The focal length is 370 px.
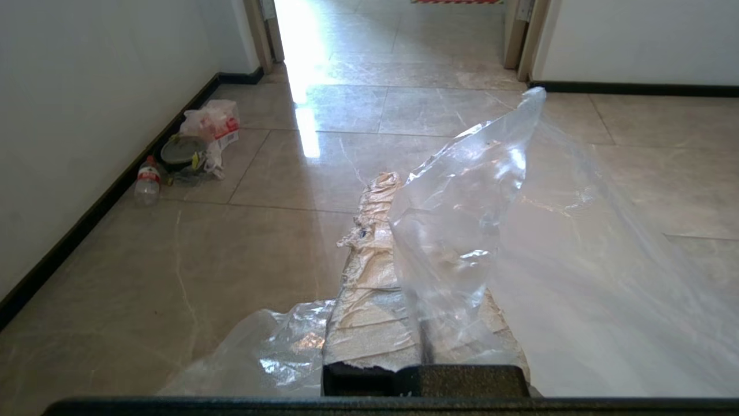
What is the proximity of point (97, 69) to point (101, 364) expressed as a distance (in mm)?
815

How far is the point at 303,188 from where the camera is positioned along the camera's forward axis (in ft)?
3.819

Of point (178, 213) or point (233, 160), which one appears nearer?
point (178, 213)

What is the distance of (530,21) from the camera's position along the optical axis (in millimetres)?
1503

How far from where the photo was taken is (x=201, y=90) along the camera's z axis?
61.75 inches

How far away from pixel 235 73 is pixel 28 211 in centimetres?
101.5

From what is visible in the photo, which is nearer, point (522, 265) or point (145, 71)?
point (522, 265)

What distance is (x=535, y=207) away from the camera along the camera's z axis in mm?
1068

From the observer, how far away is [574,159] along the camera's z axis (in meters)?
1.219

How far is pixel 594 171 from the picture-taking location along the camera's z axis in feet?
3.859

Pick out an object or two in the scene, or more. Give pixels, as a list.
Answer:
- clear trash bag (461, 230)

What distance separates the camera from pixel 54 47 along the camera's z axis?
3.086 feet

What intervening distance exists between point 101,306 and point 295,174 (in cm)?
62.4

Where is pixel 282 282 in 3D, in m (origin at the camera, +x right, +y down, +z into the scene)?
(-0.216, 0.178, 0.920)

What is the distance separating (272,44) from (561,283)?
1.565 meters

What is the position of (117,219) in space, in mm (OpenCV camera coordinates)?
(-748, 28, 1099)

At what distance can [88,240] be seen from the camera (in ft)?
3.432

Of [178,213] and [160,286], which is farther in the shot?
[178,213]
